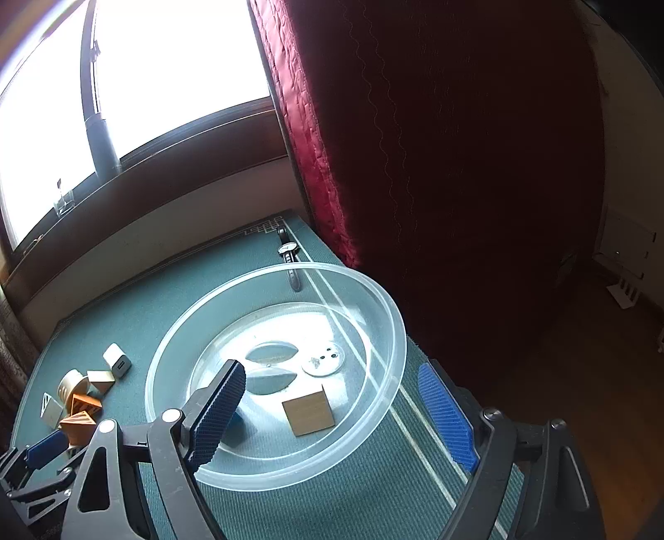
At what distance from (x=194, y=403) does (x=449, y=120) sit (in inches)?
15.69

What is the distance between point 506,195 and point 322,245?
342 millimetres

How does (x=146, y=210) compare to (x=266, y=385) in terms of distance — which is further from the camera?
(x=146, y=210)

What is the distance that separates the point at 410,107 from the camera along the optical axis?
0.828 feet

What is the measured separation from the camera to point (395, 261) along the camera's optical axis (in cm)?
35.6

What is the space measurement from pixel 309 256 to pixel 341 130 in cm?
17.6

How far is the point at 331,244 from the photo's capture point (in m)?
0.41

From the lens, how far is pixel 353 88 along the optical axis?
0.23m

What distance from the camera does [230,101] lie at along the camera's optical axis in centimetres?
48.4

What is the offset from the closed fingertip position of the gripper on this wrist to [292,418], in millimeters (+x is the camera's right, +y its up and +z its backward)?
(-29, -50, -29)

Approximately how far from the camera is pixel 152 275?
1.452 feet

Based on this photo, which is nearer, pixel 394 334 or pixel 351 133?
pixel 394 334

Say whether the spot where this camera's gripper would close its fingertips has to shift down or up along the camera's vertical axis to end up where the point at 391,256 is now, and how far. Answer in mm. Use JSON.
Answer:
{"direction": "up", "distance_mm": 86}

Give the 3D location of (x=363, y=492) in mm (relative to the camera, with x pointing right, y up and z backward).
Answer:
(18, -120, -118)

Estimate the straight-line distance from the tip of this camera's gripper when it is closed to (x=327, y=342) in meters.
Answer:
0.09

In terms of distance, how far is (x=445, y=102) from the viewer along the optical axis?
0.25 m

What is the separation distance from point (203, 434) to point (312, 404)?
0.10 metres

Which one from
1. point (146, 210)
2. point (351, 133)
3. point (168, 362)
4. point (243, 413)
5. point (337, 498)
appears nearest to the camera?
point (337, 498)

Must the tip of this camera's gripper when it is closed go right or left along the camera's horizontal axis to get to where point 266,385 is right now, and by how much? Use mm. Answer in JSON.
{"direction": "left", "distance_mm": 56}

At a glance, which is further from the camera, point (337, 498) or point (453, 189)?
point (453, 189)

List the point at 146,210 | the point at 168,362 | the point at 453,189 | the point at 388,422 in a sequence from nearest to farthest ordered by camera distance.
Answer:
the point at 388,422, the point at 168,362, the point at 453,189, the point at 146,210

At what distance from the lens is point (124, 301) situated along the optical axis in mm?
384

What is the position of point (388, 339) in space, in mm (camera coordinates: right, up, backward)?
(39, -35, -181)

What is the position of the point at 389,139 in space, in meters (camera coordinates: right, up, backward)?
(0.069, 0.189, -0.271)

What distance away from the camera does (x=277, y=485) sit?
10.3 cm

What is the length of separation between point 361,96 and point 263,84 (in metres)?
0.46

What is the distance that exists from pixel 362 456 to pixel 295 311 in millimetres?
163
